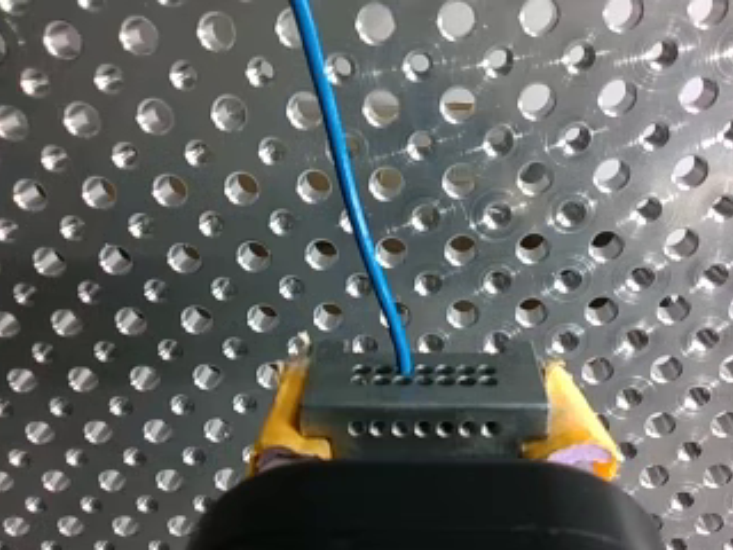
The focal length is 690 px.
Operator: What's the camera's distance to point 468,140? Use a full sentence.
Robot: Point 468,140 is at a depth of 18.2 cm.
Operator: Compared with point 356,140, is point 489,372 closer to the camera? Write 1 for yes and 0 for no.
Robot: 1
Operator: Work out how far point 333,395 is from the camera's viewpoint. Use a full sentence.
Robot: Point 333,395 has a depth from the camera of 11.8 cm.
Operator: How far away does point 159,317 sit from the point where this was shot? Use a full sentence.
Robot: The distance between the lens and point 159,317 is 21.3 cm.
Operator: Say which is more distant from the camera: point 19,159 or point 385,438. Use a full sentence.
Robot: In terms of distance to the camera, between point 19,159 and point 385,438 the larger belongs to point 19,159.
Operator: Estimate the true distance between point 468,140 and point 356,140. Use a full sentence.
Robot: The distance of point 468,140 from point 356,140 is about 3.0 cm.
